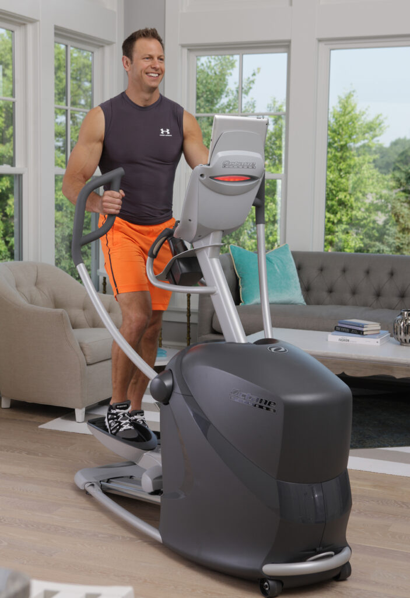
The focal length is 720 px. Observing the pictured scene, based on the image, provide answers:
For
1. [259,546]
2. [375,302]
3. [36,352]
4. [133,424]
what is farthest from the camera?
[375,302]

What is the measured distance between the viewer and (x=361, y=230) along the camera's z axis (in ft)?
17.0

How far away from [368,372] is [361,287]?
61.6 inches

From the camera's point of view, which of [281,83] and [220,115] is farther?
[281,83]

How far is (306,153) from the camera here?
5.09 m

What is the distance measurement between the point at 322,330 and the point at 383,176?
1439mm

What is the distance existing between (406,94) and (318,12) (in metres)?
0.83

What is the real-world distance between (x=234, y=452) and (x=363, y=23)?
12.6 ft

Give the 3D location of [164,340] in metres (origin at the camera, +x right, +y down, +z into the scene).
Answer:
(-0.31, 0.31, 5.46)

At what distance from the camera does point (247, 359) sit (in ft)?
6.43

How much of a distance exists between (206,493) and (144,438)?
690mm

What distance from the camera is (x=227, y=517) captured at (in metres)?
1.95

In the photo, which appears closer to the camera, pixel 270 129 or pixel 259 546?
pixel 259 546

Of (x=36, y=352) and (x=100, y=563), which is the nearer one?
(x=100, y=563)

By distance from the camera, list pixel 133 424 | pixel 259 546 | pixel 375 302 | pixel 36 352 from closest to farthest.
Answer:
pixel 259 546, pixel 133 424, pixel 36 352, pixel 375 302

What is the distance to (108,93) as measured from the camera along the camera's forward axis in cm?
518

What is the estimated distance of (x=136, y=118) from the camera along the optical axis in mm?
2750

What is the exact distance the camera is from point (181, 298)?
5355 mm

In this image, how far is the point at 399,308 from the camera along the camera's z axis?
467 cm

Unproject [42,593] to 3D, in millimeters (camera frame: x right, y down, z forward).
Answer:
(-226, 407, 996)

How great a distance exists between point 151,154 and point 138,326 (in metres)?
0.66

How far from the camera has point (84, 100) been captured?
16.4ft

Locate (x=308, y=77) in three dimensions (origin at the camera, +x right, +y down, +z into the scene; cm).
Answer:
(72, -154, 500)
